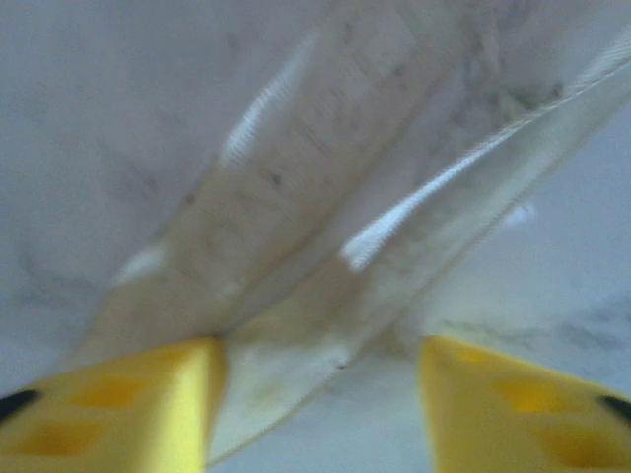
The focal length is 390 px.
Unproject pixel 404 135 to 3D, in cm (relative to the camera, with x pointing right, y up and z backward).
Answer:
(1.7, 1.9, -7.4)

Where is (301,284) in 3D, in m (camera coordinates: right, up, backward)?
(-0.003, -0.011, -0.084)

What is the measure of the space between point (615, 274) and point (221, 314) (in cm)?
9.0

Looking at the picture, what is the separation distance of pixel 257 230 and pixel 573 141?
6.5 centimetres

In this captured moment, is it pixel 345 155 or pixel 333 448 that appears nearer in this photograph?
pixel 345 155

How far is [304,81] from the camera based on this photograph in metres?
0.070

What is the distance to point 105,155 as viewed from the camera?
7.2 cm

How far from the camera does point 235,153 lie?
7.3 centimetres

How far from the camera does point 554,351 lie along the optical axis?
0.094 metres

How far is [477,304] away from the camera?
0.289 ft

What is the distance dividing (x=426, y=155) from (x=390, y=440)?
0.075 m

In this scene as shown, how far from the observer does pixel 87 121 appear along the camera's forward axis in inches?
2.74

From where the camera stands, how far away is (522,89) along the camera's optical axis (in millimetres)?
72

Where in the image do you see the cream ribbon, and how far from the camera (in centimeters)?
(324,255), 8.2 centimeters

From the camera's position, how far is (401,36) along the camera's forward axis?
6.8 cm

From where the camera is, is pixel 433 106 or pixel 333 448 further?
pixel 333 448

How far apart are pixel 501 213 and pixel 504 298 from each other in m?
0.021
